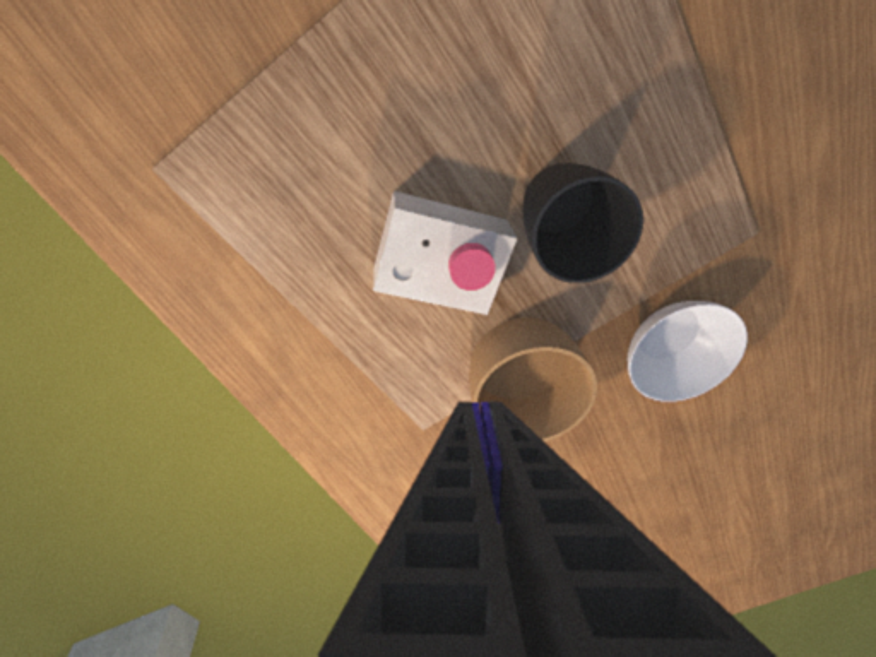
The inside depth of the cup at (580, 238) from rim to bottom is 7 centimetres.
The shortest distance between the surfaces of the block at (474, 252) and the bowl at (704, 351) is 14 centimetres.
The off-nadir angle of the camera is 33°.
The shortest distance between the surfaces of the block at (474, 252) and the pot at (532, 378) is 4 centimetres.
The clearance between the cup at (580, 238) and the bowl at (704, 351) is 10 centimetres.
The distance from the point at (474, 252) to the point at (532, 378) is 19 centimetres.
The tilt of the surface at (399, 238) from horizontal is 0°.
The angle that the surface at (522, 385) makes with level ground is 0°.
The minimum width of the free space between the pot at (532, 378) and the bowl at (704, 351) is 4 centimetres.
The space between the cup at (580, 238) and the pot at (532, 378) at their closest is 7 centimetres.
